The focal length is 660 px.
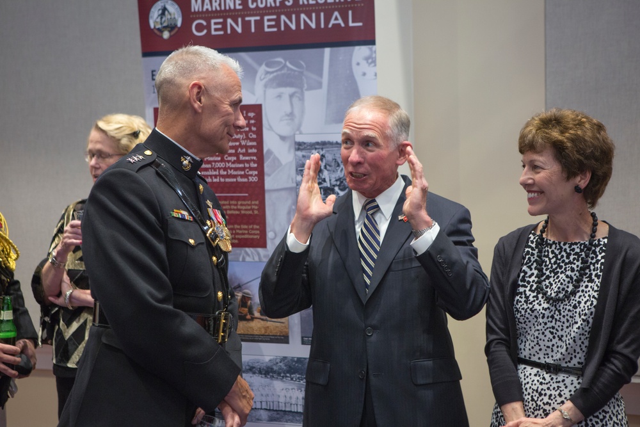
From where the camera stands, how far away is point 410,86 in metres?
3.46

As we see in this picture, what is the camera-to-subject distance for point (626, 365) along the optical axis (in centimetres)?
234

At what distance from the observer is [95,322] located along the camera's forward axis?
214 cm

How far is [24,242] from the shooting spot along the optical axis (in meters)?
4.40

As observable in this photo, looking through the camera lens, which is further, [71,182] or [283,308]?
[71,182]

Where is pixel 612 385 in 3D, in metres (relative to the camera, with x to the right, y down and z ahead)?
(1.04, 0.61, 2.33)

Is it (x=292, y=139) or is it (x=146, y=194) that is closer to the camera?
(x=146, y=194)

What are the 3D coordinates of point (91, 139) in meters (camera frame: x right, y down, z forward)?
(-1.11, -0.36, 3.21)

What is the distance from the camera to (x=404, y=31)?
3389 mm

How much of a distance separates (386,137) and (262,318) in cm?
155

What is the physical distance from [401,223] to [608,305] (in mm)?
785

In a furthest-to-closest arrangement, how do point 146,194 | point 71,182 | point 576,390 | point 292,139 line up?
point 71,182 → point 292,139 → point 576,390 → point 146,194

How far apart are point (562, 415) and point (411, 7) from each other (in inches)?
82.9

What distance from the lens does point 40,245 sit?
439 centimetres

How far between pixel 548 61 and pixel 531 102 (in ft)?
0.74

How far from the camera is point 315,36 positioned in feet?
11.5

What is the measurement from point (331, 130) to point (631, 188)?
1.57 m

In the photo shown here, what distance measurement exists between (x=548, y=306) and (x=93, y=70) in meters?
3.14

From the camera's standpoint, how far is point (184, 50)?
2.21 metres

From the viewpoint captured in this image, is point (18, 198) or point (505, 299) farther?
point (18, 198)

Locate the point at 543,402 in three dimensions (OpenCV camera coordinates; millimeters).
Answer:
(818, 695, 2418)

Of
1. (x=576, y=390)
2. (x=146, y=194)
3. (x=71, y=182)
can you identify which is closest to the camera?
(x=146, y=194)

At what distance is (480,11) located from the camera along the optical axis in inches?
140
